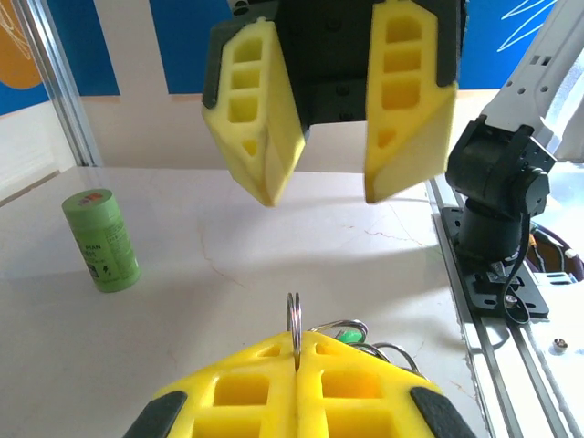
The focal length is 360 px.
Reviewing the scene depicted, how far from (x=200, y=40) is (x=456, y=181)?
0.54m

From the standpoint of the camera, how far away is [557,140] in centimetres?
32.4

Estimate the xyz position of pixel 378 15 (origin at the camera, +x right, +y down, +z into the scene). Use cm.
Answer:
(2.7, -6.5, 11.4)

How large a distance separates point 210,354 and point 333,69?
26.6 centimetres

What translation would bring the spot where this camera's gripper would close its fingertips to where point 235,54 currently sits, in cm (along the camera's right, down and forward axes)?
(-2.2, -9.3, 3.3)

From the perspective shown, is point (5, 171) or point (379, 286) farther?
point (5, 171)

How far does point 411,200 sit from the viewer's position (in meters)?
0.54

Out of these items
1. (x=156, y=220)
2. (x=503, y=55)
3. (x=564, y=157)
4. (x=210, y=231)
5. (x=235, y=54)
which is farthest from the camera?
(x=564, y=157)

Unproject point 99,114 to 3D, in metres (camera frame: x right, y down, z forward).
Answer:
(-0.422, -0.227, 0.776)

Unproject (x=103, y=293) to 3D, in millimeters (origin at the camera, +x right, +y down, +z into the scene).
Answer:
(-213, 84, 401)

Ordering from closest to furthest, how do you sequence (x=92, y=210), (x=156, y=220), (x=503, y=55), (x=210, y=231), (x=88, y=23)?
(x=92, y=210), (x=210, y=231), (x=156, y=220), (x=503, y=55), (x=88, y=23)

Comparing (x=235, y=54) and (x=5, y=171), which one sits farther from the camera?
(x=5, y=171)

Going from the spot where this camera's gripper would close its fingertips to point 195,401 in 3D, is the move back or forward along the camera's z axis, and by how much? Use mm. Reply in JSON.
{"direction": "back", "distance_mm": 31}

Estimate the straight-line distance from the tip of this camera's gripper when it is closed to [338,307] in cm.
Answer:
27.8

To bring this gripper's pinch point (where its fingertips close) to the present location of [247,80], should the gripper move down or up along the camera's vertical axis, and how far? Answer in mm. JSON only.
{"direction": "up", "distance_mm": 82}

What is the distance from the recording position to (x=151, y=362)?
0.32 m

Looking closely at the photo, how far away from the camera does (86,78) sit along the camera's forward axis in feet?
2.42

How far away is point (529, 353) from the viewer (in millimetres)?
303

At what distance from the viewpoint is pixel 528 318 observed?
325 millimetres

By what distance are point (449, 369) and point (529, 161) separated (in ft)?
0.64

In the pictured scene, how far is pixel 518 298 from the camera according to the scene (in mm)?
340

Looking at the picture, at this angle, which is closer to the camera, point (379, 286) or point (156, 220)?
point (379, 286)

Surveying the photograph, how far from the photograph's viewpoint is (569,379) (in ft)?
0.92

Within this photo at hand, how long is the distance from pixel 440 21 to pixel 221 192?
52.3 cm

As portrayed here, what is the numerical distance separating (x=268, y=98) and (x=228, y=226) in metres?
0.40

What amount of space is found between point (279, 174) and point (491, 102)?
0.30 metres

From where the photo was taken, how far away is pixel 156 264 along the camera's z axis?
0.44m
